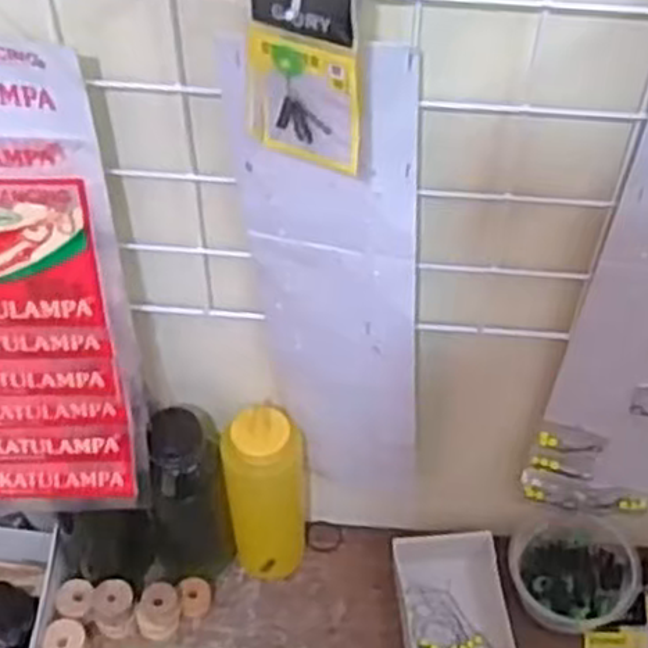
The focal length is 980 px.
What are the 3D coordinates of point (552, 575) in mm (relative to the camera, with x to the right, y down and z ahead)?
(184, 202, 782)

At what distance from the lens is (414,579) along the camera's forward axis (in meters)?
0.812

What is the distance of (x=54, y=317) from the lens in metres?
0.586

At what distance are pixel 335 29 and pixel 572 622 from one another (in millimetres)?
540

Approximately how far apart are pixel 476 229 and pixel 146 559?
1.409 ft

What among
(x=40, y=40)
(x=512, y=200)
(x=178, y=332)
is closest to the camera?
(x=40, y=40)

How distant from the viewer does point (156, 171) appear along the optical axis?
1.848ft

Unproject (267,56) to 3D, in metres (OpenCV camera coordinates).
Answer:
(-0.025, -0.116, 0.433)

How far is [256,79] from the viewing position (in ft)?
1.460

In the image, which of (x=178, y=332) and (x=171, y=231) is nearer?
(x=171, y=231)

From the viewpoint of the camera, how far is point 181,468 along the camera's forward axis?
0.709m

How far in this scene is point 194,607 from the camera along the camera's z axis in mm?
791

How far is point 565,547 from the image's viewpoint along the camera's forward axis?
0.803 metres

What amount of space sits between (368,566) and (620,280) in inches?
14.51

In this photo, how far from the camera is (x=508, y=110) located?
0.507 meters

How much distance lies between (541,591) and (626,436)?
168mm

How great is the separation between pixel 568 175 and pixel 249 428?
0.294 meters

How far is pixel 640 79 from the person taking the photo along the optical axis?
48.2 centimetres

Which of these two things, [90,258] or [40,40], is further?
[90,258]

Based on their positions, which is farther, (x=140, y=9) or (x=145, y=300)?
(x=145, y=300)

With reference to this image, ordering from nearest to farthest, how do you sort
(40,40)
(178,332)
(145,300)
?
(40,40)
(145,300)
(178,332)

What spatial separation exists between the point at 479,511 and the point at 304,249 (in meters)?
0.313

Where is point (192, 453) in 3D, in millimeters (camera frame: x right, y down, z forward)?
(-95, 93, 708)
